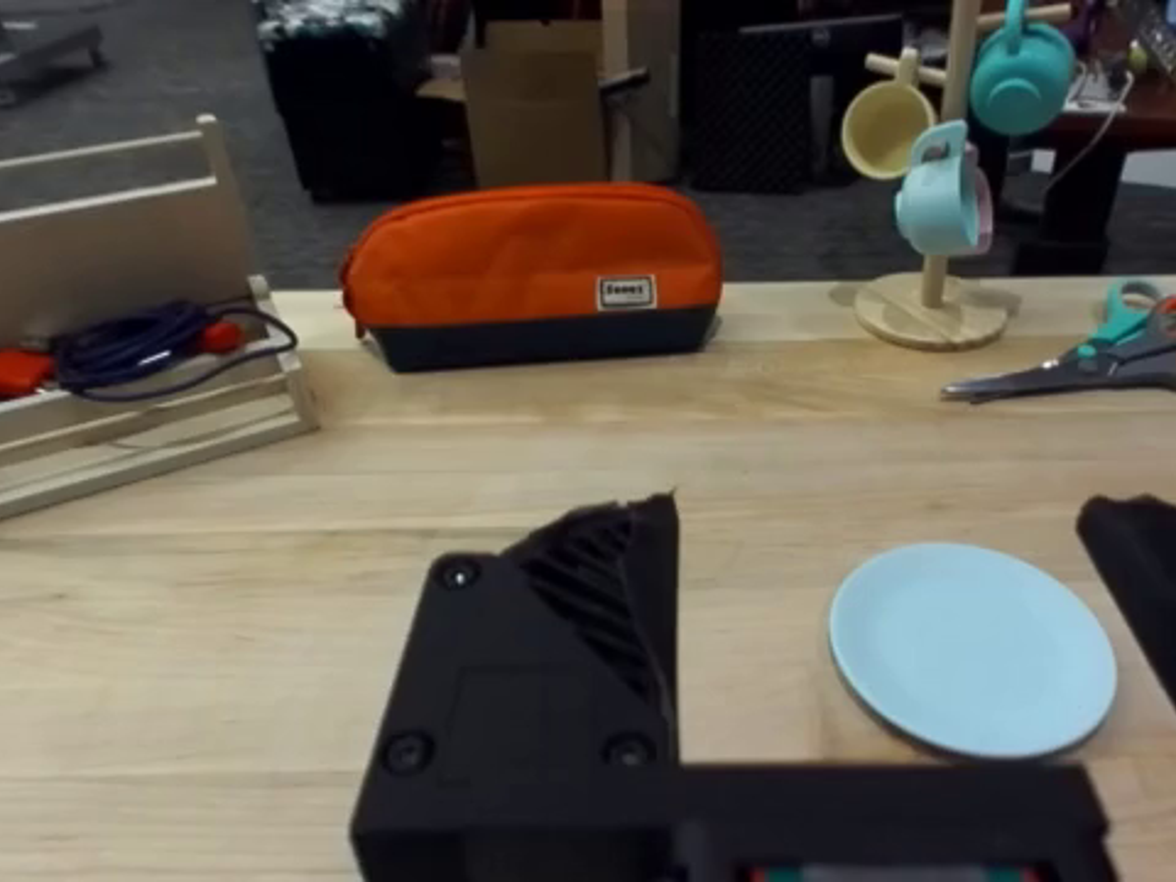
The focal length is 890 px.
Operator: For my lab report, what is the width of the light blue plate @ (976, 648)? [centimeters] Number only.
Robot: 11.4
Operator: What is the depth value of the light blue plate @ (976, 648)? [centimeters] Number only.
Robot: 37.4
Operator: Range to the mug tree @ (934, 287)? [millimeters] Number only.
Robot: 595
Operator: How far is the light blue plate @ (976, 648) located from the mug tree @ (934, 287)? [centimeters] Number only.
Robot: 29.6
